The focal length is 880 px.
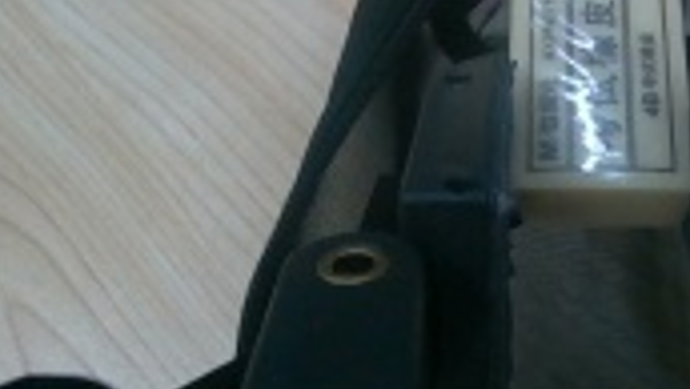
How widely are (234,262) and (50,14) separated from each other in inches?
4.19

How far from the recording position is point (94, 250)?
0.767 feet

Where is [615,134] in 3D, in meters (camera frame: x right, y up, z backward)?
(0.034, 0.007, -0.105)

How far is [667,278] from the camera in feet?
0.624

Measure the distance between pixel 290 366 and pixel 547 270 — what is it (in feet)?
0.468

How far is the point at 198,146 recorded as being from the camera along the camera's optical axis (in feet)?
0.788

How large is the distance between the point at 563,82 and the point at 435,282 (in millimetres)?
46

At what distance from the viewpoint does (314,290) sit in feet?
0.238

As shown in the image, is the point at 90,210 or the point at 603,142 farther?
the point at 90,210

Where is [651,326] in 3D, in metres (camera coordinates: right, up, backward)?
(0.067, -0.030, -0.187)

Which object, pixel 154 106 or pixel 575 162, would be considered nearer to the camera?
pixel 575 162

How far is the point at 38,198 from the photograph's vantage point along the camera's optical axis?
245 millimetres

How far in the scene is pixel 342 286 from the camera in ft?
0.239

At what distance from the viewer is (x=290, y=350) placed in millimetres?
66

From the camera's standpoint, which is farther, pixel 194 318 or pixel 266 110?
pixel 266 110

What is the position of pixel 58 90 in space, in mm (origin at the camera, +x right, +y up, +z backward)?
(-78, 30, -260)

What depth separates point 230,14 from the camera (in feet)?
0.849

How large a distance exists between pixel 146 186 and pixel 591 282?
0.116 metres

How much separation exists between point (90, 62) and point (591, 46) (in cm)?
18.0

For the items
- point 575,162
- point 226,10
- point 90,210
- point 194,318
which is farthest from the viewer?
point 226,10

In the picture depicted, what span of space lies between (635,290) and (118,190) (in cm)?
13.3

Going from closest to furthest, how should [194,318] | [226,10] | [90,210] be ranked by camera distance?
[194,318] → [90,210] → [226,10]

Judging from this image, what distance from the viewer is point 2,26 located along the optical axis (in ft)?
0.909
